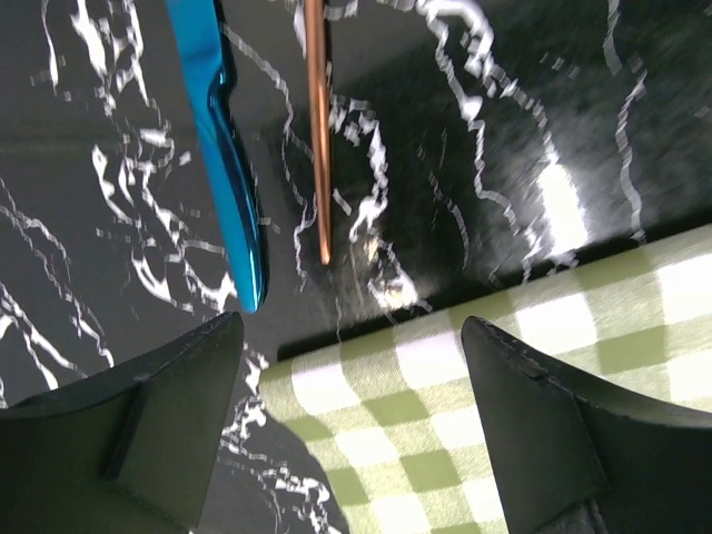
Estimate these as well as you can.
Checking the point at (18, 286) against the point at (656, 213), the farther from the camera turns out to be the point at (18, 286).
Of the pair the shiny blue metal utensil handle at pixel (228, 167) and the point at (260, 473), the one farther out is the point at (260, 473).
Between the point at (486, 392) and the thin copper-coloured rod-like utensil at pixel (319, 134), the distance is 12 centimetres.
